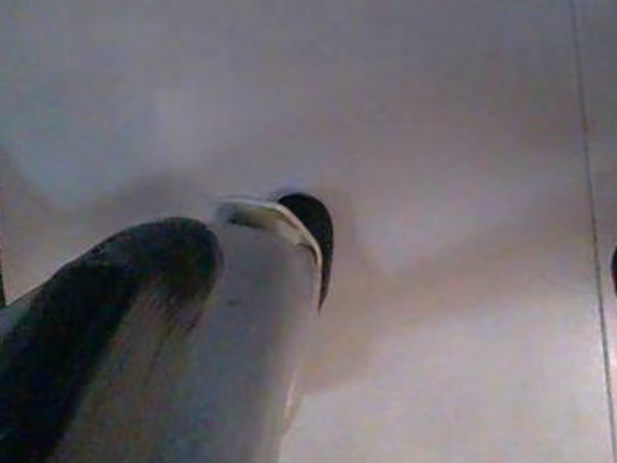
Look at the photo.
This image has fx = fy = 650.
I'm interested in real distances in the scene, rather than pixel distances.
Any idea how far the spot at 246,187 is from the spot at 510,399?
About 32.2 cm apart.
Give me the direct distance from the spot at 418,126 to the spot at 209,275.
The distance is about 51.3 cm.
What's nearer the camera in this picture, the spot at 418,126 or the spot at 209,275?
The spot at 209,275 is nearer the lens.
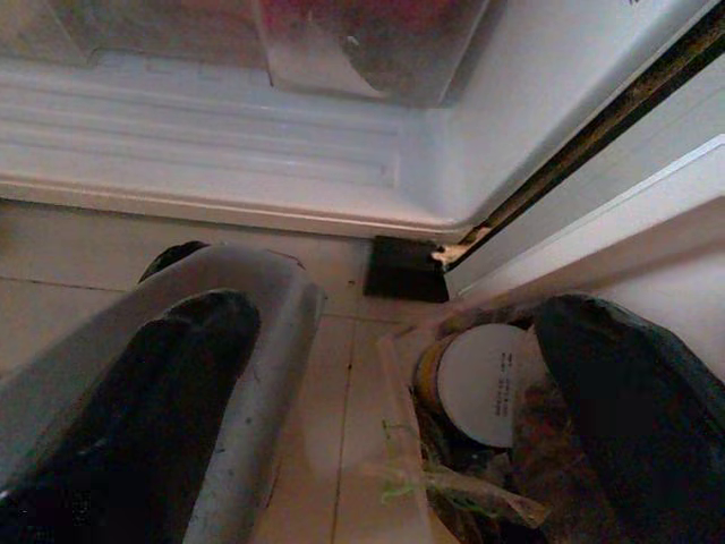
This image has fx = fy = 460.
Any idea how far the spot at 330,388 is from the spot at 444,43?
About 33.3 cm apart.
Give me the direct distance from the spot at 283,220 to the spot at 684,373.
The distance is about 41.2 cm.
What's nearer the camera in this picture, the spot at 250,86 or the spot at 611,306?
The spot at 611,306 is nearer the lens.
